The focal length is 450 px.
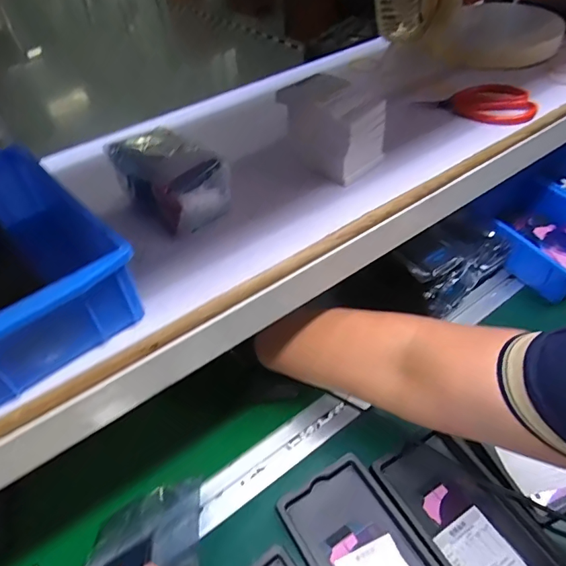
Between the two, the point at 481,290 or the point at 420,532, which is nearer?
the point at 420,532

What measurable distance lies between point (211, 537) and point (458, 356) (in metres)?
0.280

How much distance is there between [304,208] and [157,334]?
0.187 metres

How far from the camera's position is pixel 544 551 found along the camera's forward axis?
0.388m

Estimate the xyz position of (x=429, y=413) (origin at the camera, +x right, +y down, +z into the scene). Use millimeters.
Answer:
(119, 106, 369)

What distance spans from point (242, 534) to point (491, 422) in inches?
9.87

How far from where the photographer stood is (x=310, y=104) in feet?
1.279

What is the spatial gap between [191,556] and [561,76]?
630 millimetres

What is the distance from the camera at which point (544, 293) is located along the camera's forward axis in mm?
599

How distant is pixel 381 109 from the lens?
408 millimetres

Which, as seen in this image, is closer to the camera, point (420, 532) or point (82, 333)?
point (82, 333)

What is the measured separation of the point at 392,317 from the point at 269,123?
26.6 centimetres

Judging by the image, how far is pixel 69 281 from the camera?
0.838ft

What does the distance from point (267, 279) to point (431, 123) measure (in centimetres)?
30.6

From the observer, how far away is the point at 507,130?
1.534 ft

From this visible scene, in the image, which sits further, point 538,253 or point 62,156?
point 538,253

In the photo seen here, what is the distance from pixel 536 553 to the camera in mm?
389

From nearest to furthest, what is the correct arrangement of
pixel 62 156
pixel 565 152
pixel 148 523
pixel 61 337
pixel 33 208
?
1. pixel 61 337
2. pixel 148 523
3. pixel 33 208
4. pixel 62 156
5. pixel 565 152

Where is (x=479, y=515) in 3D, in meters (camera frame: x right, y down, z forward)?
(0.180, 0.213, 0.416)

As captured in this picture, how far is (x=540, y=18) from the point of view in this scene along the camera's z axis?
58.8 cm

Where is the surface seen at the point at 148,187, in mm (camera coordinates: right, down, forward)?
(-106, -75, 356)

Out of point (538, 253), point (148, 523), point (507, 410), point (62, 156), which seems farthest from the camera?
point (538, 253)

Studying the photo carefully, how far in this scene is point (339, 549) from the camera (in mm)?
405
